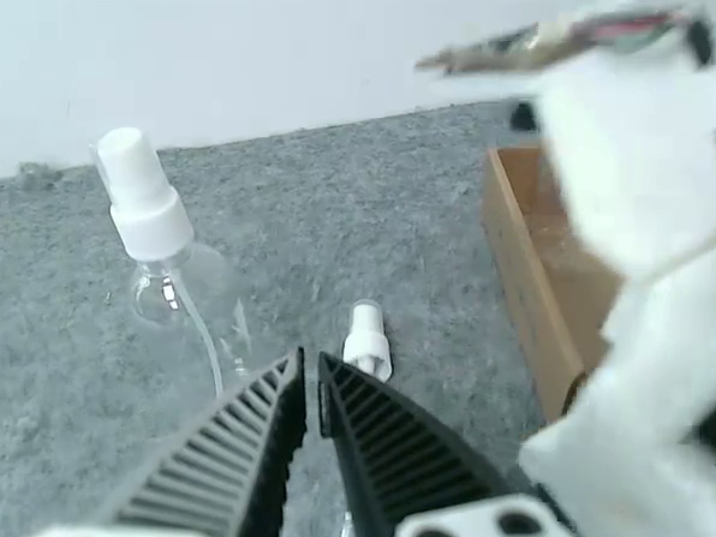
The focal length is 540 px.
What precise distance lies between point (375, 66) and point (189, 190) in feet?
0.743

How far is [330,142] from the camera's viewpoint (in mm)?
558

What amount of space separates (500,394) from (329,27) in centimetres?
38.6

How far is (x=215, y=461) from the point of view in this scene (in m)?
0.091

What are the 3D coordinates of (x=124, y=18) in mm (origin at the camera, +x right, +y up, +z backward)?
(-215, 230, -508)

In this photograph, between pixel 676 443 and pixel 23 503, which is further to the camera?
pixel 23 503

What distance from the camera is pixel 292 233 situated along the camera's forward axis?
0.468 meters

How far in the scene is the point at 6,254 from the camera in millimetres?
471

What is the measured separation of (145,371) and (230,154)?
0.273 meters

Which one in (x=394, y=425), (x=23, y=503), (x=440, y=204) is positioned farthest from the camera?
(x=440, y=204)

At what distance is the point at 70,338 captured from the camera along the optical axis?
399 millimetres

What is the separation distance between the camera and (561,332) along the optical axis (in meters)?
0.270

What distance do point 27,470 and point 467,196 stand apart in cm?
37.8

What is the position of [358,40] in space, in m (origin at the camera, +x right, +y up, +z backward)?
(0.001, 0.225, -0.539)

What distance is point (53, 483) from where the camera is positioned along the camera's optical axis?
1.066 ft

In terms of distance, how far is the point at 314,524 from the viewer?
28.3 centimetres

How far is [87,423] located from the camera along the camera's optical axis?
34.9 cm

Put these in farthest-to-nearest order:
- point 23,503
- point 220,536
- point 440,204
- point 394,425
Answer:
point 440,204
point 23,503
point 394,425
point 220,536

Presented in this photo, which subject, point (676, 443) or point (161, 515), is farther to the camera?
point (676, 443)

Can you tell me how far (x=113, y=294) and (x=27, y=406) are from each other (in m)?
0.099

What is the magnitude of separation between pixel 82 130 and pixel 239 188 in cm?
19.9

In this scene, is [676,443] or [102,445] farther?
[102,445]

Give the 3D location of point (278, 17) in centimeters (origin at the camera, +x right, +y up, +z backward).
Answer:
(-7.5, 23.7, -51.9)
